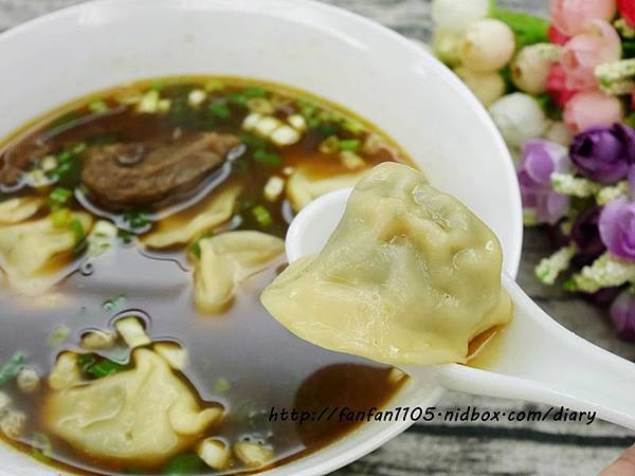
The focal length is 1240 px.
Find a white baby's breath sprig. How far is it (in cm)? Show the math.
Pixel: (574, 185)
Endpoints: (551, 180), (599, 190)
Apparent size = sqrt((599 - 551)^2 + (190 - 180)^2) = 49 px
Physical size ≈ 1.5 cm
Depth = focal length * physical size / apparent size = 1240 * 1.5 / 49 = 38.0 cm
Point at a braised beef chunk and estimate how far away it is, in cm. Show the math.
Pixel: (152, 167)
Endpoints: (84, 183), (237, 144)
Apparent size = sqrt((237 - 84)^2 + (183 - 144)^2) = 158 px
Physical size ≈ 4.8 cm
Depth = focal length * physical size / apparent size = 1240 * 4.8 / 158 = 37.7 cm
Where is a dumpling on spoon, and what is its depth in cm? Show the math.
Pixel: (397, 275)
Endpoints: (266, 307), (501, 252)
Apparent size = sqrt((501 - 266)^2 + (307 - 252)^2) = 241 px
Physical size ≈ 5.8 cm
Depth = focal length * physical size / apparent size = 1240 * 5.8 / 241 = 29.8 cm
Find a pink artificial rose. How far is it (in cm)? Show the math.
Pixel: (590, 54)
Endpoints: (567, 86), (610, 25)
Apparent size = sqrt((610 - 567)^2 + (86 - 25)^2) = 75 px
Physical size ≈ 2.2 cm
Depth = focal length * physical size / apparent size = 1240 * 2.2 / 75 = 36.4 cm
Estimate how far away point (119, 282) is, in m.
0.352
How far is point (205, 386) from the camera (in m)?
0.333
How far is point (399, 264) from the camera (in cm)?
29.9
